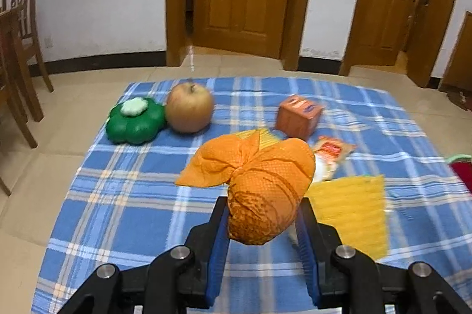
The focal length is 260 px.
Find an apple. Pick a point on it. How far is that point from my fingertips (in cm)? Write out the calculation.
Where the fingertips would meet: at (266, 205), depth ≈ 13.1 cm
Apple: at (190, 103), depth ≈ 31.0 cm
Ahead = object depth - fingertip depth = 31.0 - 13.1 = 17.9 cm
Right of the fingertips ≈ -9.6 cm
Down from the fingertips ≈ -7.9 cm
Total distance = √(ahead² + right² + down²) = √(17.9² + (-9.6)² + (-7.9)²) = 21.8 cm
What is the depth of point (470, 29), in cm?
166.8
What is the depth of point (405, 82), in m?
2.093
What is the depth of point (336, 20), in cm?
167.3
